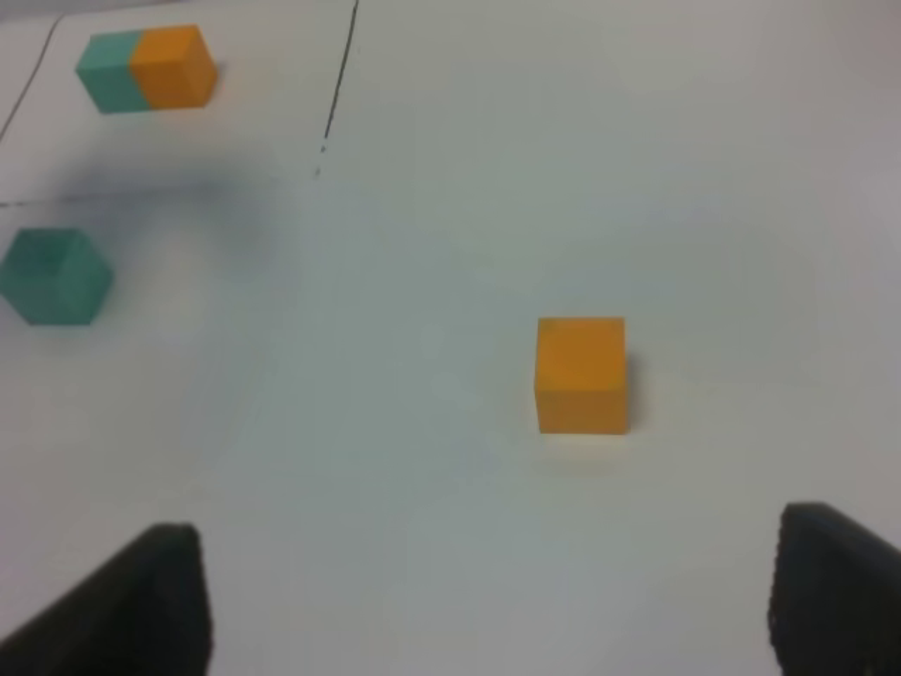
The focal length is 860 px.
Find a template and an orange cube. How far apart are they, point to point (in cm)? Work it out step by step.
Template: pixel (148, 68), depth ~ 58.3 cm
Orange cube: pixel (580, 372), depth ~ 37.8 cm
Difference in the image plane ~ 32.8 cm
Depth difference = 58.3 - 37.8 = 20.5 cm
Total distance = sqrt(difference in the image plane**2 + depth difference**2) = sqrt(32.8**2 + 20.5**2) = 38.7 cm
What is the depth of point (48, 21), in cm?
70.6
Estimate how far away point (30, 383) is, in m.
0.464
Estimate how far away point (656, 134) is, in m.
0.522
